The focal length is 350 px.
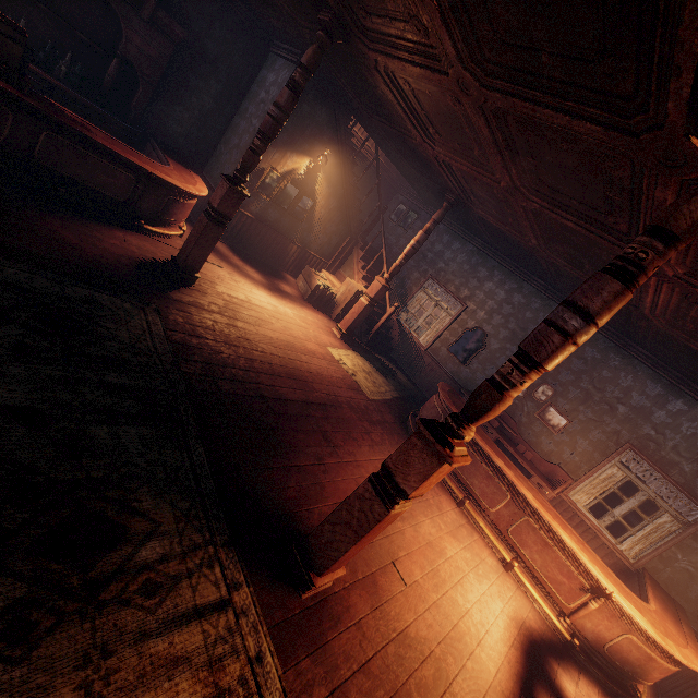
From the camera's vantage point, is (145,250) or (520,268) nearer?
(145,250)

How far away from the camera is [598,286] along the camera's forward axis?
1958 millimetres

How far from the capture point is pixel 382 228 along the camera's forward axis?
9820mm

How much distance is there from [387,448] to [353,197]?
664cm

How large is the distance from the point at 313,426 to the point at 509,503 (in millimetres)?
3219

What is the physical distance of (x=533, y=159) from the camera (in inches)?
143

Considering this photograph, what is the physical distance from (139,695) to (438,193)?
8.96 metres

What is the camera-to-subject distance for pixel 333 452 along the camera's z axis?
446 centimetres

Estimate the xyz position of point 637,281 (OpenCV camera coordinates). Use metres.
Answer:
(1.58, -0.37, 1.91)

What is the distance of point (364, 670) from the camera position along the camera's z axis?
8.40 feet

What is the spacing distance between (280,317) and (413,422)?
3305 mm

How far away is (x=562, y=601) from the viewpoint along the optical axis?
4.63m

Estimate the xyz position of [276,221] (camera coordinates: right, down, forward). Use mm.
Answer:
(-1778, -3114, 8555)

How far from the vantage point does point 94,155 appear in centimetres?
476

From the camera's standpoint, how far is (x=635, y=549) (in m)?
6.34

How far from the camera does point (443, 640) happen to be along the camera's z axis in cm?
326

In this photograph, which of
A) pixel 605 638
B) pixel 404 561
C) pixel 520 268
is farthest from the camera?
pixel 520 268

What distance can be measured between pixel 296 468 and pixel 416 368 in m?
6.51

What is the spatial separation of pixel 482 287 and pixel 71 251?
841cm

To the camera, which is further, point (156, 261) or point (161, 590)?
point (156, 261)

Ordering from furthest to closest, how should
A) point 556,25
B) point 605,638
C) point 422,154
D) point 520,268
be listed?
point 520,268 → point 422,154 → point 605,638 → point 556,25

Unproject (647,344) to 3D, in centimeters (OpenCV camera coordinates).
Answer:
(540, -9, 632)

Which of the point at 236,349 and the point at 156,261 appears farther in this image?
the point at 156,261
